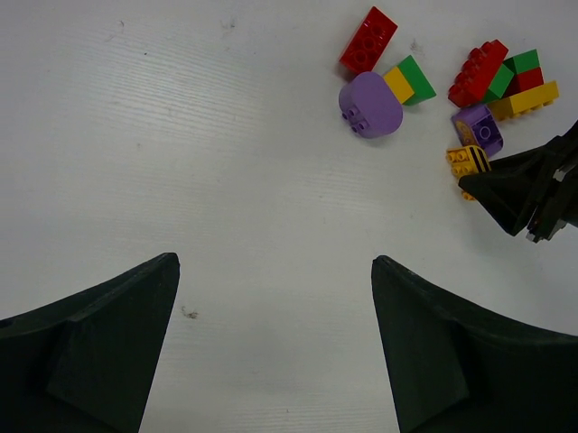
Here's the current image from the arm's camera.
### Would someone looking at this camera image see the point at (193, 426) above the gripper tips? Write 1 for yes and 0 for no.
0

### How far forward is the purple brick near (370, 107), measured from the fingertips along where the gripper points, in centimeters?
20.8 centimeters

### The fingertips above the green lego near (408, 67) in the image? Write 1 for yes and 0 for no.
0

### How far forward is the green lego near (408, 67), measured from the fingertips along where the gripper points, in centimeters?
24.5 centimeters

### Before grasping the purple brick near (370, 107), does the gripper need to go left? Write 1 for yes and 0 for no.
0

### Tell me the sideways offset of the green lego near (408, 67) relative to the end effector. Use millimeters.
right 122 millimeters

